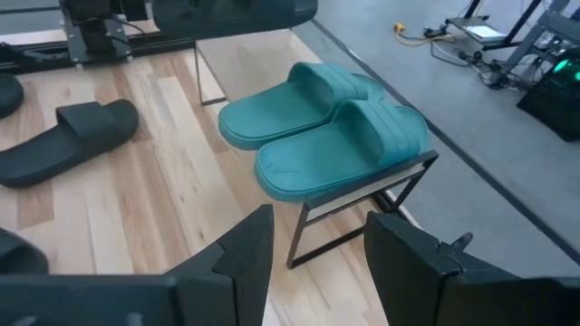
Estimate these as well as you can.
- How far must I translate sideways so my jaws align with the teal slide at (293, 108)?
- 0.008 metres left.
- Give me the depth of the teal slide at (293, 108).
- 0.413 metres.
